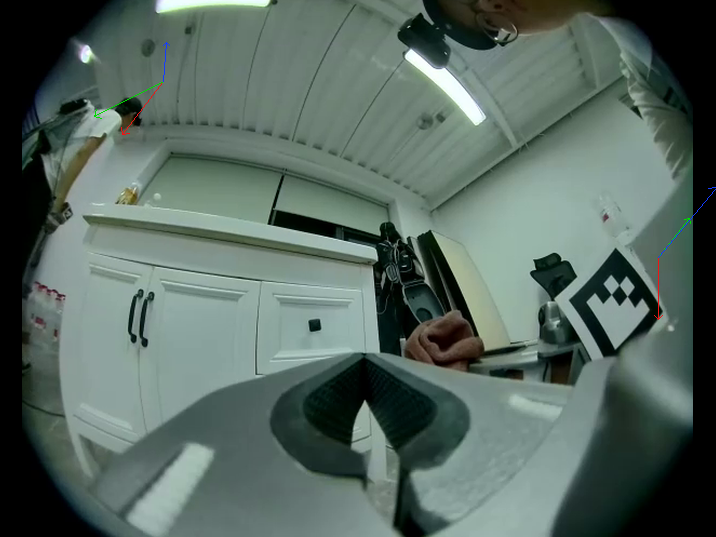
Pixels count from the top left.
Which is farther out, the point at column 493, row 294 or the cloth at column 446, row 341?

point at column 493, row 294

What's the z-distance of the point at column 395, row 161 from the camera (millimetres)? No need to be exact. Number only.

2213

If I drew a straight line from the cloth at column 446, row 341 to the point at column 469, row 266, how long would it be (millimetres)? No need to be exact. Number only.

2452

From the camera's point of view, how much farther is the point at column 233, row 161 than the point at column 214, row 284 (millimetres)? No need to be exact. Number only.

1374

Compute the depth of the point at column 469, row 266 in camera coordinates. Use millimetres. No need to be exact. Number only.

2044

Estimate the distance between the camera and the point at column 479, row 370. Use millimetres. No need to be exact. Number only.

91

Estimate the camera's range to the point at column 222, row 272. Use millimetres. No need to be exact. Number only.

337

